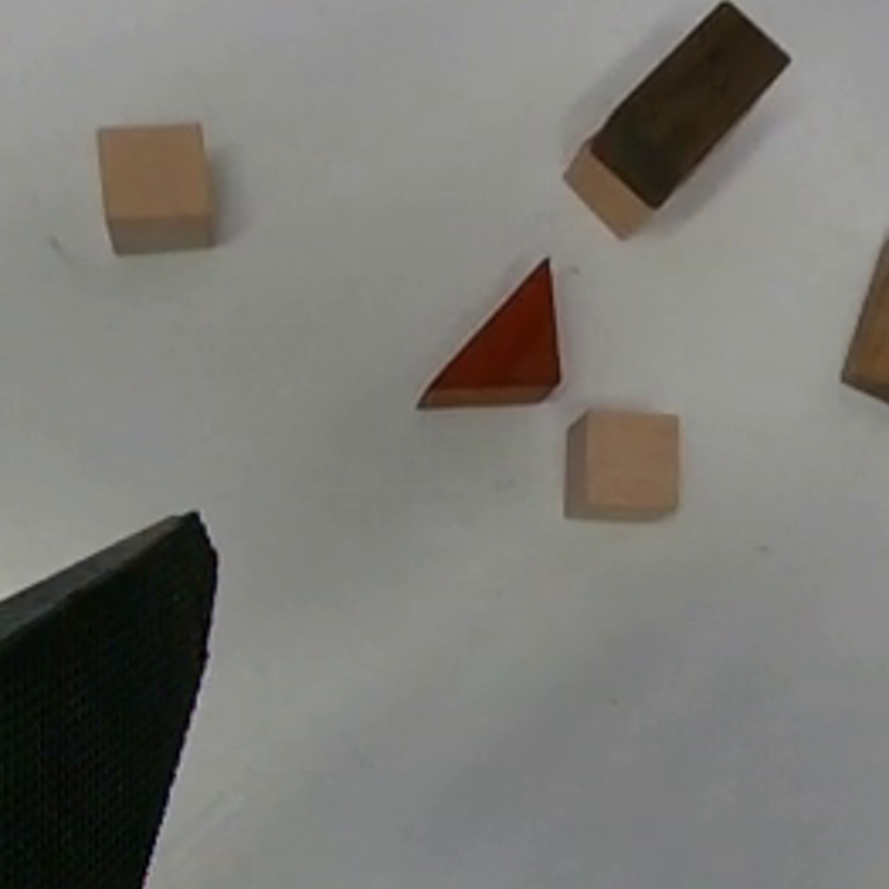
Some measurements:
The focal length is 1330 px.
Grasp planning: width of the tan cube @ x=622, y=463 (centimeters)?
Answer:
3.5 centimeters
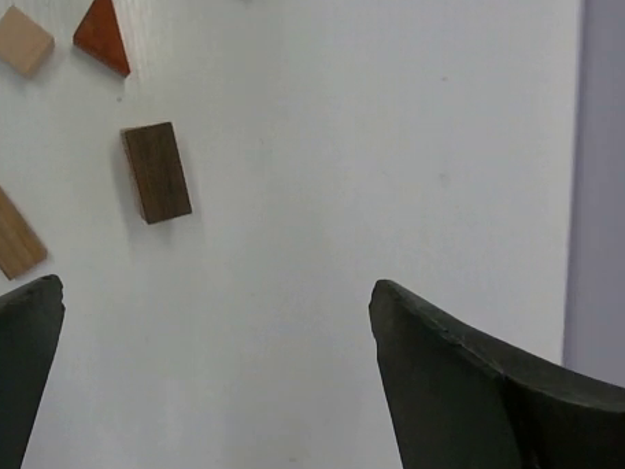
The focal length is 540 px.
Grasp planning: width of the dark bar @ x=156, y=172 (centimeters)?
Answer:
3.0 centimeters
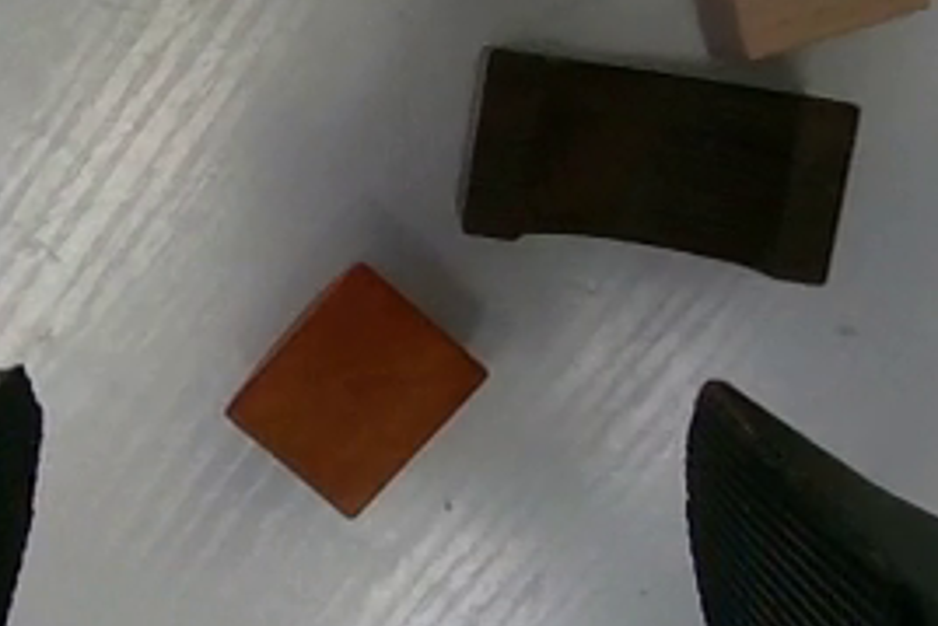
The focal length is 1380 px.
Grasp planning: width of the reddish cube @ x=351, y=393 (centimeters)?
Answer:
3.6 centimeters
